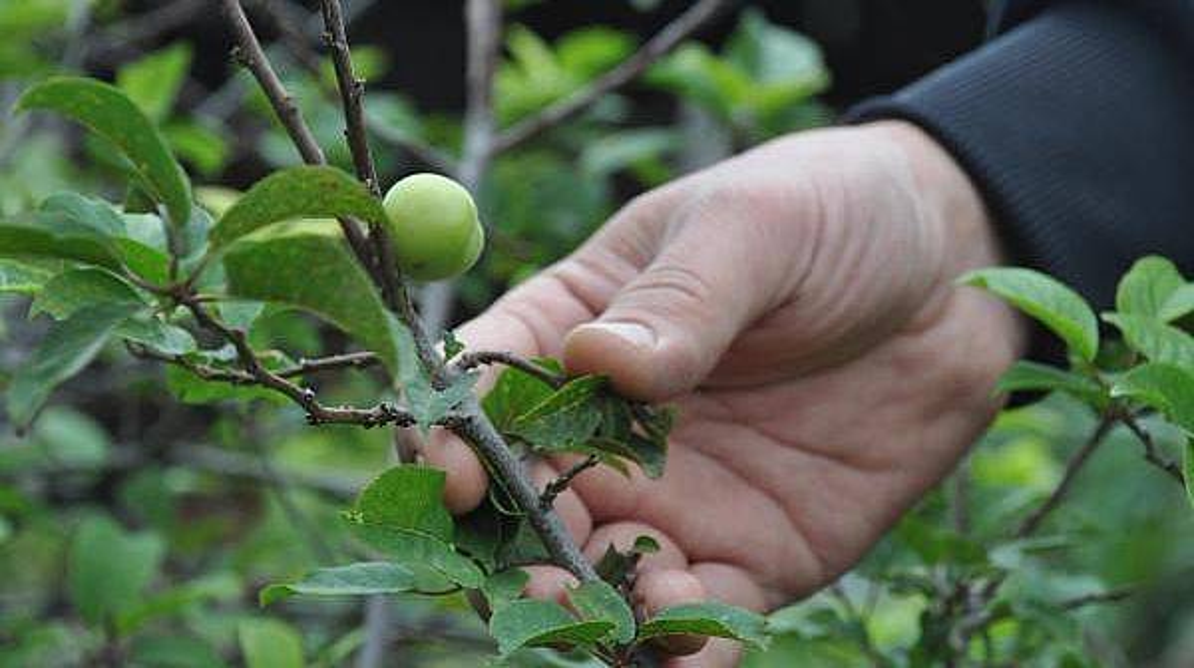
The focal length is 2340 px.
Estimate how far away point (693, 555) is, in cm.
70.7
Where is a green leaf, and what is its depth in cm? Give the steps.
Position in the image: (297, 201)
Edges: (215, 223), (367, 189)
Apparent span = √((367 - 215)² + (223 - 189)²) = 156 px
True span ≈ 3.1 cm
Depth = focal length · true span / apparent span = 2340 · 3.1 / 156 = 46.5 cm
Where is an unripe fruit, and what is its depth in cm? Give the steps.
Position in the image: (432, 227)
Edges: (408, 177), (456, 275)
Apparent span = √((456 - 408)² + (275 - 177)²) = 109 px
True span ≈ 2.4 cm
Depth = focal length · true span / apparent span = 2340 · 2.4 / 109 = 51.5 cm
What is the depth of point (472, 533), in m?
0.564
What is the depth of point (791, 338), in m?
0.746
